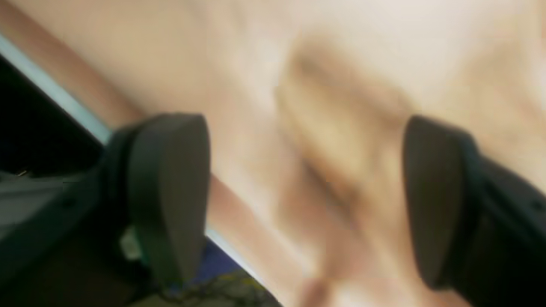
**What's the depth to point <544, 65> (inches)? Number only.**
5.0

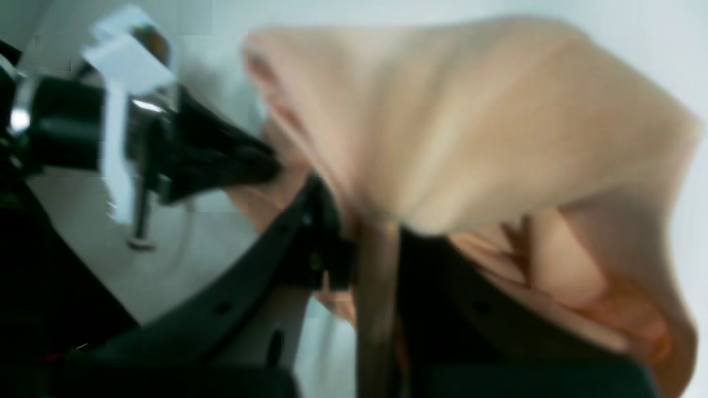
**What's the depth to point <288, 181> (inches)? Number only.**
11.1

